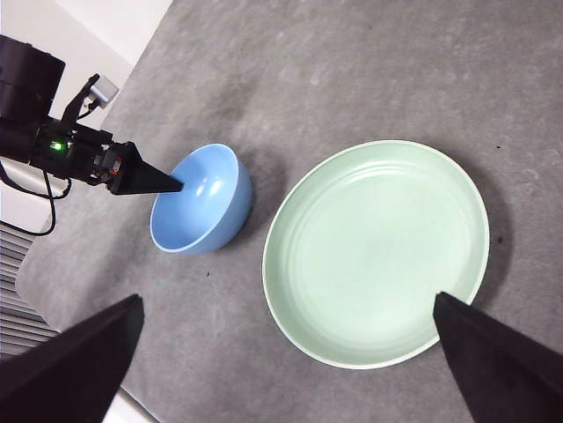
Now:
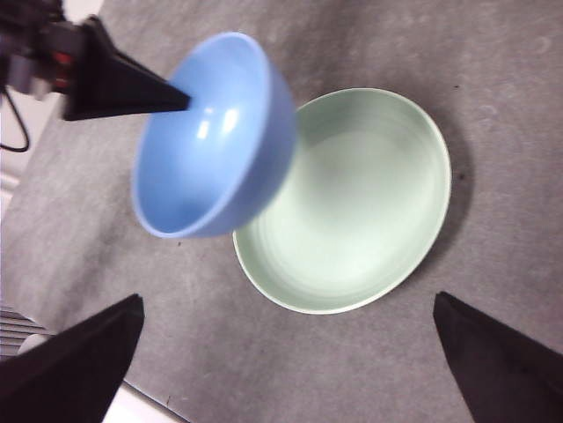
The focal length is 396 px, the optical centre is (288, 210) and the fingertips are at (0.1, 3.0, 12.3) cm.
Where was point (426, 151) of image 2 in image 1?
[463, 207]
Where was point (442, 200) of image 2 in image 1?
[478, 263]
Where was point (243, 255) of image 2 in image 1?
[270, 294]
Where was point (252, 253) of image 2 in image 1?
[279, 293]
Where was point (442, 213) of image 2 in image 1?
[479, 277]
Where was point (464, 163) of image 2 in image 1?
[502, 226]
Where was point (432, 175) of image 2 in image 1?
[469, 233]
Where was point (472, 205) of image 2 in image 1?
[510, 271]
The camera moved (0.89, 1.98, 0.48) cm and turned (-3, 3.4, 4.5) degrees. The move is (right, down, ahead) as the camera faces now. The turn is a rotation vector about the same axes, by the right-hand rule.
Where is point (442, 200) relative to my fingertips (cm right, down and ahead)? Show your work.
Same point in image 1: (478, 263)
Lens distortion: small
With the camera's turn undone = (478, 263) rotated by (3, -3.4, -4.5) degrees = (452, 227)
Disparity in y = 227 − 200 = 27 px
Pixels from centre = 227 − 210 = 17 px
Depth = (focal length × move down − pixels from centre × move ahead) ÷ disparity = (396 × 1.98 − 17 × 0.48) ÷ 27 = (784.08 − 8.16) ÷ 27 = 775.92 ÷ 27 = 28.7 cm
Right of the camera = (x − centre x) × depth ÷ focal length = (442 − 288) × 28.7 ÷ 396 = 11.2 cm
Down from the camera = (y − centre y) × depth ÷ focal length = (200 − 210) × 28.7 ÷ 396 = -0.7 cm
From the fingertips = (right, down, depth) − fingertips = (11.2, -0.7, 28.7) − (0.1, 3.0, 12.3) = (11.1, -3.7, 16.4) cm
Between the fingers? no
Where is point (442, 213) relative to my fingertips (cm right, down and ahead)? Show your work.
Same point in image 1: (479, 277)
Lens distortion: small
With the camera's turn undone = (479, 277) rotated by (3, -3.4, -4.5) degrees = (453, 241)
Disparity in y = 241 − 213 = 28 px
Pixels from centre = 241 − 210 = 31 px
Depth = (focal length × move down − pixels from centre × move ahead) ÷ disparity = (396 × 1.98 − 31 × 0.48) ÷ 28 = (784.08 − 14.88) ÷ 28 = 769.2 ÷ 28 = 27.5 cm
Right of the camera = (x − centre x) × depth ÷ focal length = (442 − 288) × 27.5 ÷ 396 = 10.7 cm
Down from the camera = (y − centre y) × depth ÷ focal length = (213 − 210) × 27.5 ÷ 396 = 0.2 cm
From the fingertips = (right, down, depth) − fingertips = (10.7, 0.2, 27.5) − (0.1, 3.0, 12.3) = (10.6, -2.8, 15.2) cm
Between the fingers? no
